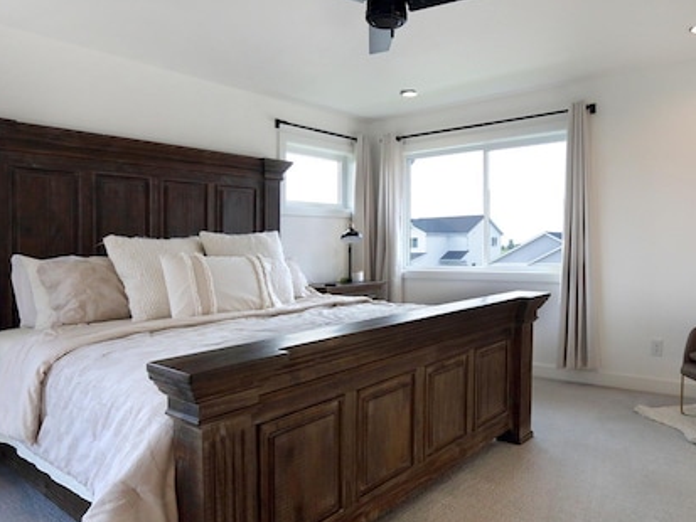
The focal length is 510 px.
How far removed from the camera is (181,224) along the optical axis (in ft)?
12.8

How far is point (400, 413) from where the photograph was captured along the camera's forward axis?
2091mm

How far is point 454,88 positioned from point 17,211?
323 cm

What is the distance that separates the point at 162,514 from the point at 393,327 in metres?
0.97

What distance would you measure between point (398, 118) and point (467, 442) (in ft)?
12.2

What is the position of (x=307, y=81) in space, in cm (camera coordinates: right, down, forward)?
(-29, -142, 425)

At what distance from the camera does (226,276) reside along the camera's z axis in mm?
3113

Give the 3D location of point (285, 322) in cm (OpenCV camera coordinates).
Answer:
(-32, 33, 274)

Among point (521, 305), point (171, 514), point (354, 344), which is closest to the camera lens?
point (171, 514)

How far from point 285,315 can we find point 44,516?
4.61ft

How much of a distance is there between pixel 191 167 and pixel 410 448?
277 centimetres

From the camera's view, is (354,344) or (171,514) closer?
(171,514)

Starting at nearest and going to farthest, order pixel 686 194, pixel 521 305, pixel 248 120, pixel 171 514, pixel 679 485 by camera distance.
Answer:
pixel 171 514 → pixel 679 485 → pixel 521 305 → pixel 686 194 → pixel 248 120

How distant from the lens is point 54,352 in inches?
86.4

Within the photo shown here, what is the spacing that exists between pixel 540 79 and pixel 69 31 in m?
3.27

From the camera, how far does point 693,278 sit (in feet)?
11.6

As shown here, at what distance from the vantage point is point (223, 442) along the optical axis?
4.58ft

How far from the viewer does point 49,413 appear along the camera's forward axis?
81.7 inches

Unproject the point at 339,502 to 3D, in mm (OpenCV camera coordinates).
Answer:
(-25, 879, 1813)

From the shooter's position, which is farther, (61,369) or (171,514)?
(61,369)

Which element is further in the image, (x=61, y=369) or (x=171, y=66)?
(x=171, y=66)

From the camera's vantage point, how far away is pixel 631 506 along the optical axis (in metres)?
2.08

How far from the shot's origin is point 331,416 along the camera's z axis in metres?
1.78
